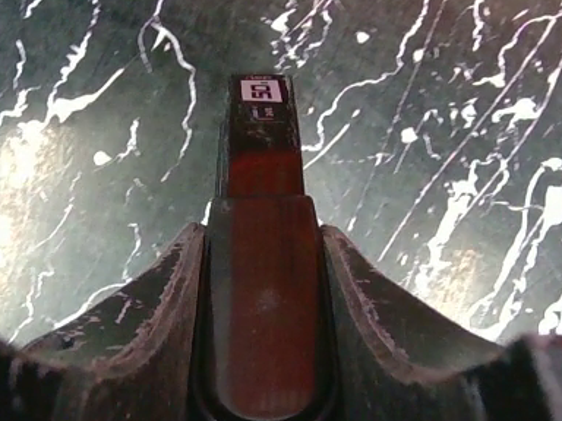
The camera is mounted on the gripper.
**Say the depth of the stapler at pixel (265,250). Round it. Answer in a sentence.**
The camera is 14 cm from the stapler at pixel (265,250).

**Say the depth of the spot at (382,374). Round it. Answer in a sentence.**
The camera is 8 cm from the spot at (382,374).

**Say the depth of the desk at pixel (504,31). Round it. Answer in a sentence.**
The camera is 26 cm from the desk at pixel (504,31).

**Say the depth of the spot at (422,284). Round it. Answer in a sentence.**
The camera is 27 cm from the spot at (422,284).

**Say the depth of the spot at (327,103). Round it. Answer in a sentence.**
The camera is 25 cm from the spot at (327,103).

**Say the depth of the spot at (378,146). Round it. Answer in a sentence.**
The camera is 26 cm from the spot at (378,146).

